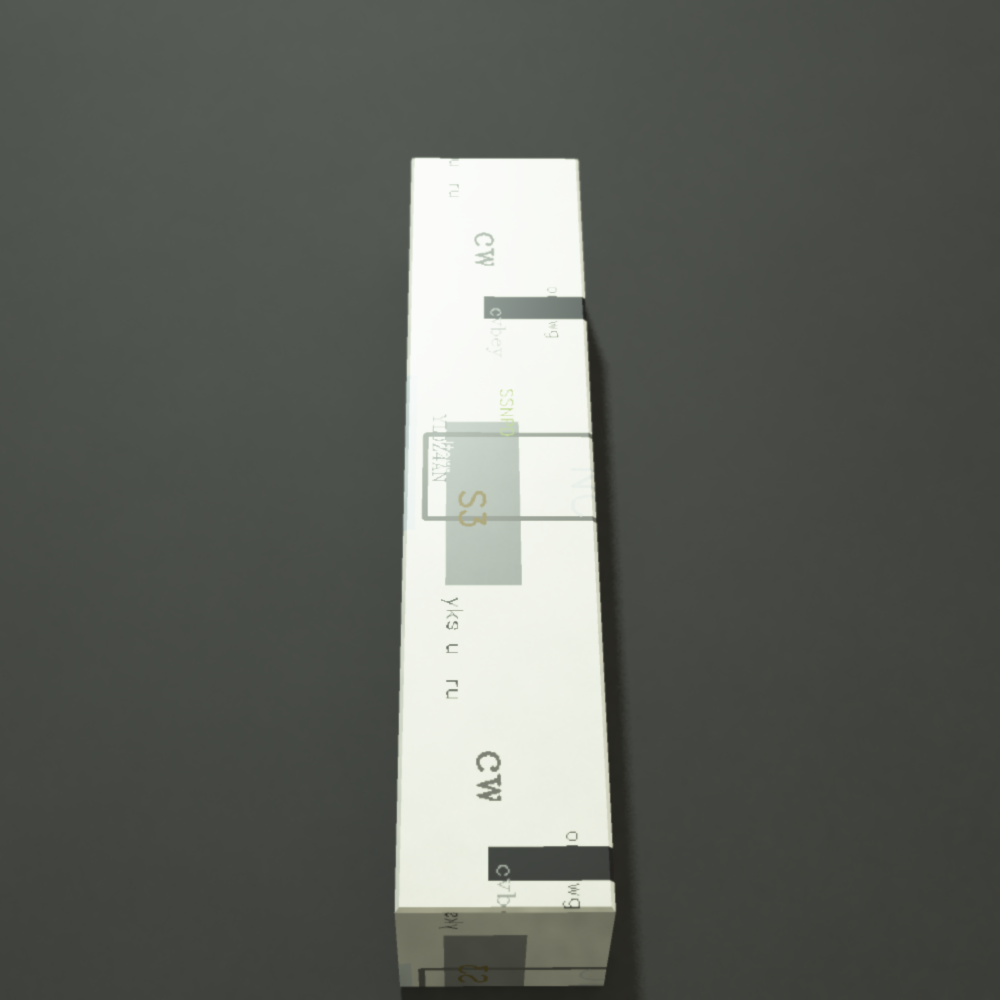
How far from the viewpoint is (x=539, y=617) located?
15.09 inches

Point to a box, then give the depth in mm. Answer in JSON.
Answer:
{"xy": [500, 591], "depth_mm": 387}

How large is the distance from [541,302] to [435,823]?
0.133 meters

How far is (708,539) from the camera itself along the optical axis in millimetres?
442

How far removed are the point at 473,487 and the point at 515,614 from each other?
3.3 cm

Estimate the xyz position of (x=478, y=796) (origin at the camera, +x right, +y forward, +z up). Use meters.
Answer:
(-0.004, 0.360, -0.057)

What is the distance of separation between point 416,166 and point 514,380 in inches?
2.79

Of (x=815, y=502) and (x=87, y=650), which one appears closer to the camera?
(x=87, y=650)

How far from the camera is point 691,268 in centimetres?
49.2

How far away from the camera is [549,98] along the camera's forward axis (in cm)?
52.8

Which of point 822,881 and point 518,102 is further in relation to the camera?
point 518,102

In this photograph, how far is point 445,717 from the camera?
370 mm

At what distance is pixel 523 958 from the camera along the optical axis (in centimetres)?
36.5

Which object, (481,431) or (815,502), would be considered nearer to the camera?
(481,431)

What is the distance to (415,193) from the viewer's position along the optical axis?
0.453 m

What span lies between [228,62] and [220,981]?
0.272m

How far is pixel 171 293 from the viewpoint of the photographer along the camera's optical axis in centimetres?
48.4

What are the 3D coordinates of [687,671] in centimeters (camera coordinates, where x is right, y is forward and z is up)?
(4.2, 42.1, -3.8)
